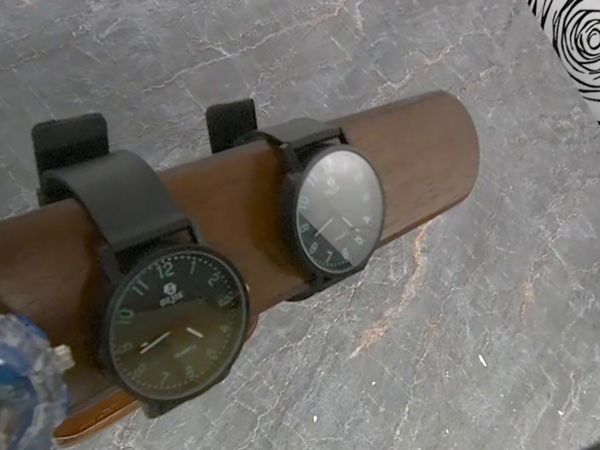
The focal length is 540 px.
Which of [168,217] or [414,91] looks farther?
[414,91]

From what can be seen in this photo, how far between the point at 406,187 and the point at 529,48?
0.47m

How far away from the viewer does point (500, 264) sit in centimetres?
43.0

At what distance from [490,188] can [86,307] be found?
15.58 inches

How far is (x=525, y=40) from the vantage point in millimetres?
584

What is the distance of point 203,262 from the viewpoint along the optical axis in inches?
5.77

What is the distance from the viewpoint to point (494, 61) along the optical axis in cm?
53.9

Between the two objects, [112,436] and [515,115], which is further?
[515,115]

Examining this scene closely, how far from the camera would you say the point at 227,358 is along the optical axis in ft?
0.51

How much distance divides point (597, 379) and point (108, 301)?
1.417 ft

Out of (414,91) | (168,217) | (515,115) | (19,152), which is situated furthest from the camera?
(515,115)

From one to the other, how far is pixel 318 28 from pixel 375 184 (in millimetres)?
292

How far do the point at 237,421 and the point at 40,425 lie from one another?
0.607 ft

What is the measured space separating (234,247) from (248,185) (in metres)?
0.02

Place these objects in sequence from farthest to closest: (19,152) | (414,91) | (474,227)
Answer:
(414,91) → (474,227) → (19,152)

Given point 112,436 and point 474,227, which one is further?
point 474,227

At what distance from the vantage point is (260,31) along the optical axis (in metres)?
0.42

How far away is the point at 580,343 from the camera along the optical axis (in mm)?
435

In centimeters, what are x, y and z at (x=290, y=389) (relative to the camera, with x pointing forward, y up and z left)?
(31.5, -9.1, 0.4)

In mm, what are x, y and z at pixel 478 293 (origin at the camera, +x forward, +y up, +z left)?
(407, -51, -141)

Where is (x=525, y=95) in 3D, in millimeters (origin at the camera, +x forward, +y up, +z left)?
(543, 125, -236)

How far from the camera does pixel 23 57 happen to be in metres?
0.33

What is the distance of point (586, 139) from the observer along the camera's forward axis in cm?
56.3
